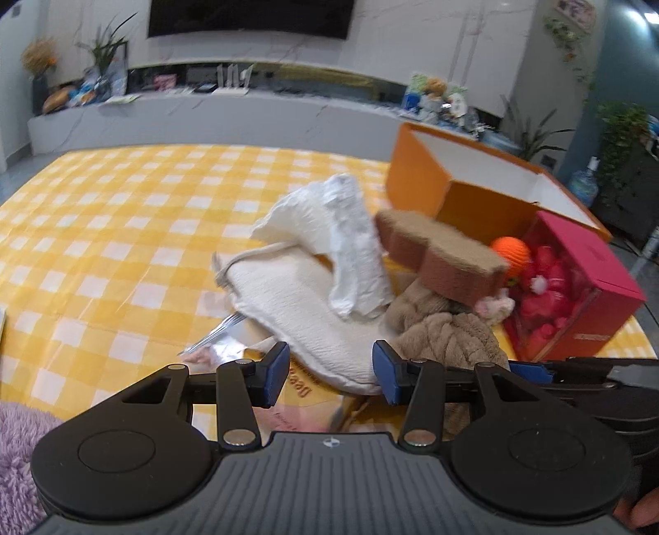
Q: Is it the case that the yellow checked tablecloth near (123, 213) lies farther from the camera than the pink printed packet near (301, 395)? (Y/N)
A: Y.
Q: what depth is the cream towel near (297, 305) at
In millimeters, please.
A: 217 millimeters.
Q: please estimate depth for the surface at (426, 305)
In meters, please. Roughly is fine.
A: 0.22 meters.
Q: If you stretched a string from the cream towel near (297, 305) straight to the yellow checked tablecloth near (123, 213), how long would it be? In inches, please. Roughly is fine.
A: 11 inches.
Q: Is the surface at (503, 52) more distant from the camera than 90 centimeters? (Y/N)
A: Y.
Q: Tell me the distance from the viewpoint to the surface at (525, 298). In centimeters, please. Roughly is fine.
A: 28 centimeters.
